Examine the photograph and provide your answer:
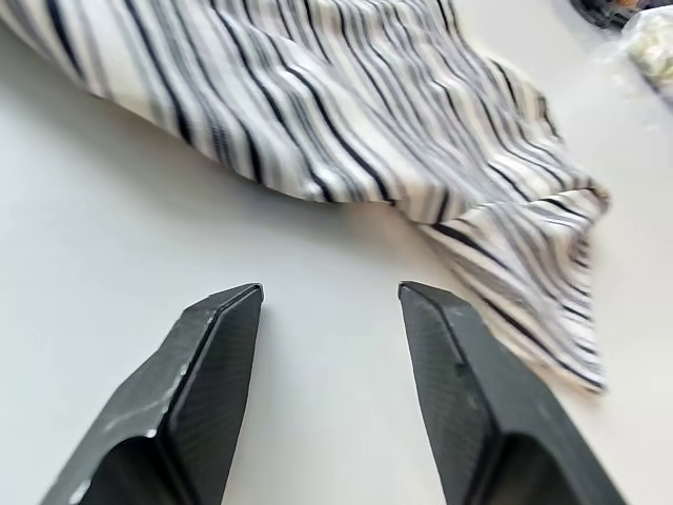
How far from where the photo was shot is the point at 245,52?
126mm

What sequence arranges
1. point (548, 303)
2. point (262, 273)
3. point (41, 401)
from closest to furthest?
point (41, 401)
point (262, 273)
point (548, 303)

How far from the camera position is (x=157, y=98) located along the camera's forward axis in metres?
0.094

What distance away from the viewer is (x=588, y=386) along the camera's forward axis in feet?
0.471

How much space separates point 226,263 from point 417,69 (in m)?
0.170

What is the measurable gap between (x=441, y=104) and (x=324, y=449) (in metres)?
0.193

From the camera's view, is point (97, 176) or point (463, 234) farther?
point (463, 234)

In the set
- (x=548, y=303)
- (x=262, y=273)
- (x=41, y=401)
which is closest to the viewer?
(x=41, y=401)

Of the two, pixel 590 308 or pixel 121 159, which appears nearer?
pixel 121 159

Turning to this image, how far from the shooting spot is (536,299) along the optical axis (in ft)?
0.483

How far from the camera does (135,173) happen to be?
0.332 ft

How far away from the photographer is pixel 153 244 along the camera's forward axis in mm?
97

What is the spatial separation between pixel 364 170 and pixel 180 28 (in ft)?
0.264

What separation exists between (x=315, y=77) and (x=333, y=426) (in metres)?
0.138

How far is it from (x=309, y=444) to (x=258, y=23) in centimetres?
16.9

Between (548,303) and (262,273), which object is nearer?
(262,273)

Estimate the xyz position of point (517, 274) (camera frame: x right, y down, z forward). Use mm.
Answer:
(84, 1, 147)

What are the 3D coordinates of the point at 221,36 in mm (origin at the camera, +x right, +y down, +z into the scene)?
(-43, -89, 121)

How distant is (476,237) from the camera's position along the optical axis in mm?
148

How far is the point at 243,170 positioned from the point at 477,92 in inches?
7.00

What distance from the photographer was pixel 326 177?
0.389 ft

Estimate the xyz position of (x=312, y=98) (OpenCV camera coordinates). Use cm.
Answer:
(-0.9, -7.1, 13.2)

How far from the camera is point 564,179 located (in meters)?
0.200
